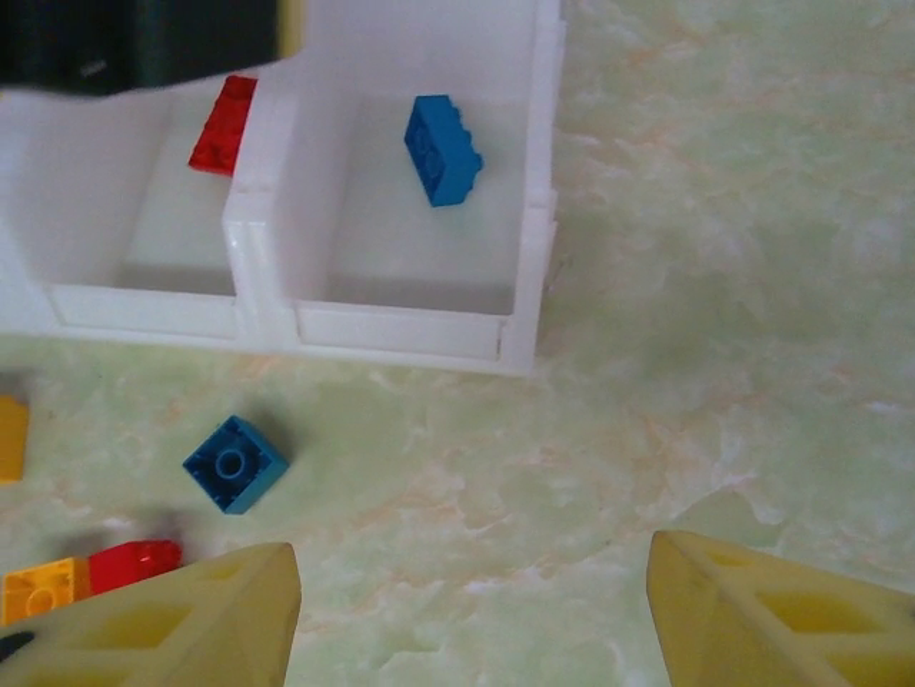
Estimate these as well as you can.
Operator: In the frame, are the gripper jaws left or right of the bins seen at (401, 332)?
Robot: right
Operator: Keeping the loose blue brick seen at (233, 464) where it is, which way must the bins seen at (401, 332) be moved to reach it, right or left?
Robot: left
